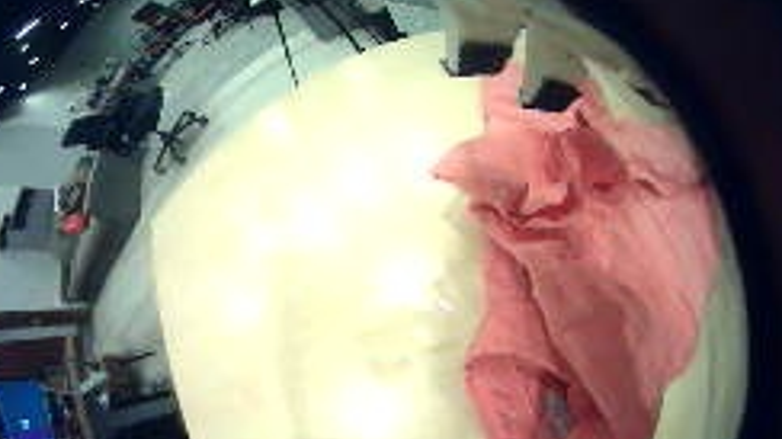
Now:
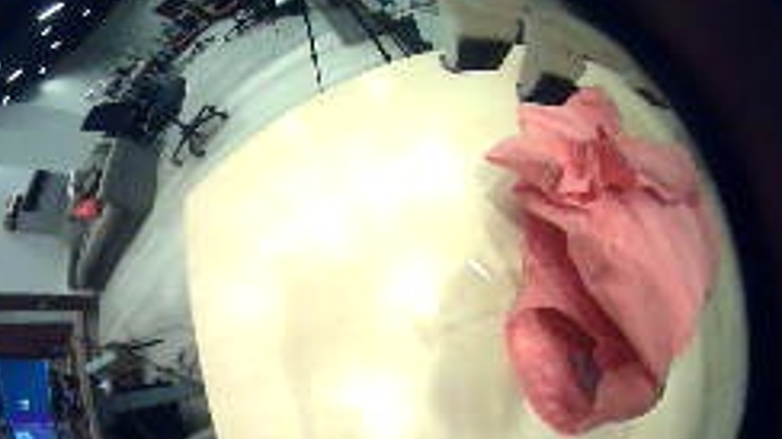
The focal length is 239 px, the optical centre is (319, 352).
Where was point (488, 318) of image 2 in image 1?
[458, 343]
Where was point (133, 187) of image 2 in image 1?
[117, 199]
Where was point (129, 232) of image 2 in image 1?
[117, 244]
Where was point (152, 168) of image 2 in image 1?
[135, 178]
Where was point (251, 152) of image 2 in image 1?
[212, 168]
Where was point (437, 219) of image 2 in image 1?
[399, 234]
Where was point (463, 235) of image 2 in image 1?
[428, 250]
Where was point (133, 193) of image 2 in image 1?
[118, 205]
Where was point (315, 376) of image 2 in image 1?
[284, 404]
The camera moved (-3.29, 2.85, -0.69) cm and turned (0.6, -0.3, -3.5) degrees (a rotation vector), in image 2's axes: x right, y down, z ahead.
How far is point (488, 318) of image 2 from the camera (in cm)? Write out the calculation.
Match in image 1: (458, 343)
Lens distortion: too large to triangulate
Depth by eye ≈ 16.5 cm
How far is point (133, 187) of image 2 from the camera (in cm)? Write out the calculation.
Match in image 1: (117, 199)
Lens distortion: too large to triangulate
Depth by eye ≈ 173.4 cm
